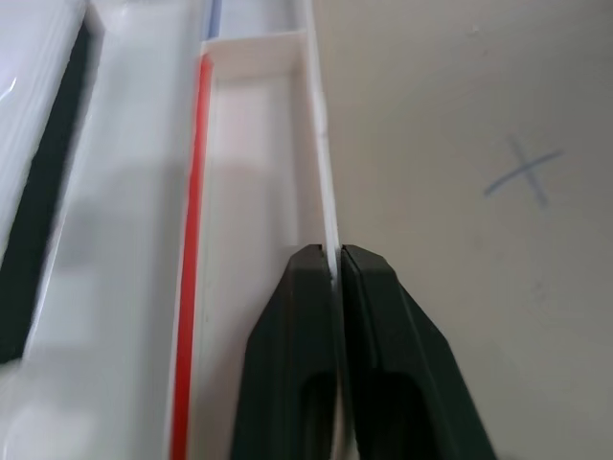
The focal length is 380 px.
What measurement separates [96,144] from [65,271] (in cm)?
4.4

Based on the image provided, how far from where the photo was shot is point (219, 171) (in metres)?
0.12

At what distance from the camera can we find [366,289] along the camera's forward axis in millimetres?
70

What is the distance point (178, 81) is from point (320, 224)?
79 millimetres

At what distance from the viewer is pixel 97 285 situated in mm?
106

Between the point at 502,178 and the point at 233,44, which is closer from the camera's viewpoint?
the point at 502,178

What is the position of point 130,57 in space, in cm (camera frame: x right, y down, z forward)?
(-6.6, -6.5, 14.0)

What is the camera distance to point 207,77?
0.443 feet

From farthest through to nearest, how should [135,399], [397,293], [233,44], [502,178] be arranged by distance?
[233,44] > [502,178] > [135,399] > [397,293]

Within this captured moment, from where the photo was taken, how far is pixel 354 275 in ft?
0.25

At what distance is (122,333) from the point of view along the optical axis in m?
0.10

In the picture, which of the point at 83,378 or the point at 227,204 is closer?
the point at 83,378

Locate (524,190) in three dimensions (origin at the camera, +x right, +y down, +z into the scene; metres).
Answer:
(0.065, -0.012, 0.112)

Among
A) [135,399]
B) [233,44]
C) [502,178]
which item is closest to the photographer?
[135,399]

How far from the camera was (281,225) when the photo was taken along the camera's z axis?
110 millimetres

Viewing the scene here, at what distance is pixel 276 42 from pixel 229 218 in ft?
0.23

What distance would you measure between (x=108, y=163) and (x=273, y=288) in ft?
0.23

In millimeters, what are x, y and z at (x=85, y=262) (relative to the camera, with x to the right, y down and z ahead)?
(-64, 9, 109)

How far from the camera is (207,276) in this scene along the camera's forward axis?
10.6cm

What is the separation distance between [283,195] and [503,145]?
0.234 ft

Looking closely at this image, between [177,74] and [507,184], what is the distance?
119 millimetres

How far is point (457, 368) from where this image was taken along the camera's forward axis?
6.1cm

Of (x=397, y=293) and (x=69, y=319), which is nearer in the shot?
(x=397, y=293)
